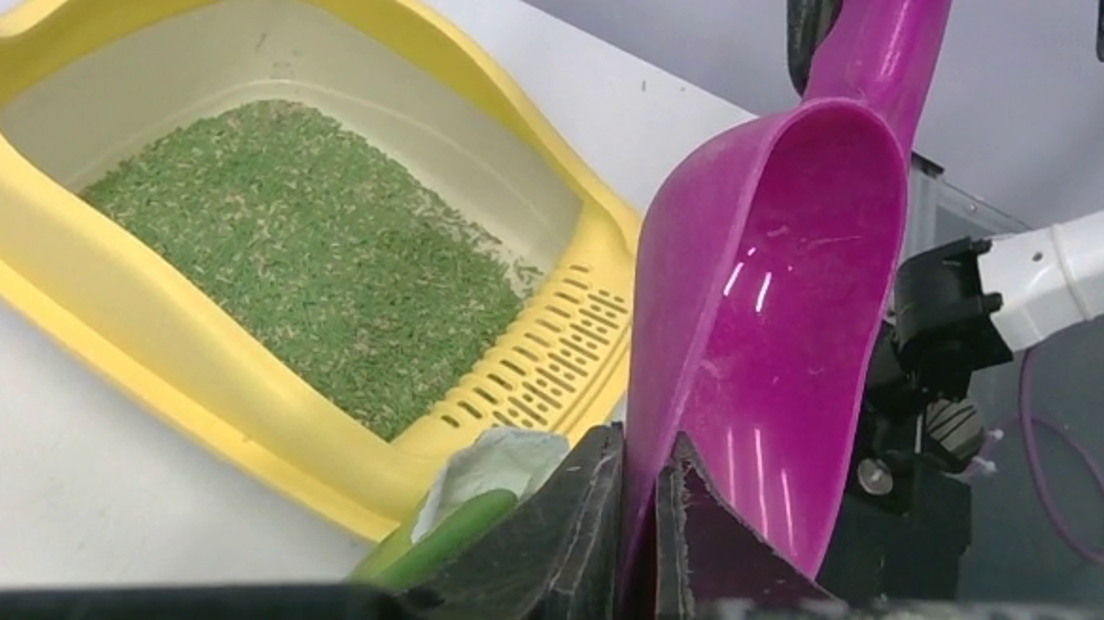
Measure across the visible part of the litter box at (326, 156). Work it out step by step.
True size ≈ 26.7 cm
Edges: (145, 405), (431, 12)
Size in the image = √((431 − 145)² + (405 − 12)²) = 486 px
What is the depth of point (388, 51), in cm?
53.4
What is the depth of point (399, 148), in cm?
59.0
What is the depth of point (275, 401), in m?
0.368
